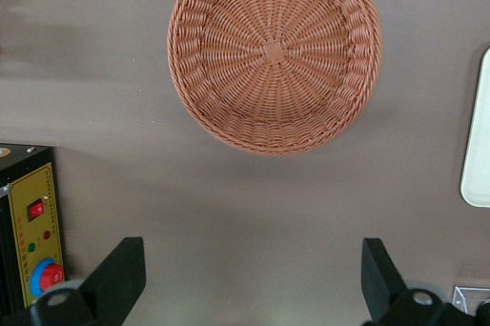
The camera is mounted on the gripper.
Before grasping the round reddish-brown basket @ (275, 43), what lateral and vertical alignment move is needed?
Approximately 3 mm to the right and 107 mm up.

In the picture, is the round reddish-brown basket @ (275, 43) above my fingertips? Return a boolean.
True.

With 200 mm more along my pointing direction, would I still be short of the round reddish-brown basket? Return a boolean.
true

